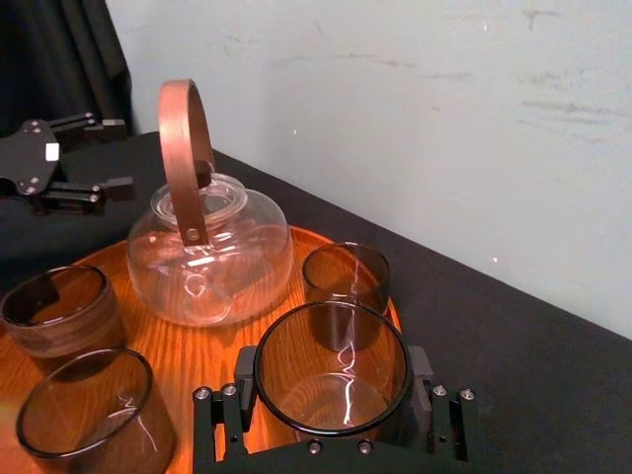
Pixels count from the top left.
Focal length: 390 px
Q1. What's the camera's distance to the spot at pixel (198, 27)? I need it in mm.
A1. 595

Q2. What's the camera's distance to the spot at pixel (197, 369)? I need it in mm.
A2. 290

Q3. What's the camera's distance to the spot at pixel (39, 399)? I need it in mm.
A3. 210

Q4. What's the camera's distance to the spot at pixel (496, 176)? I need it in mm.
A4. 341

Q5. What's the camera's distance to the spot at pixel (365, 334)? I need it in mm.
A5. 192

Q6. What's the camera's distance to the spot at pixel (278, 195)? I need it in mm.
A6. 539

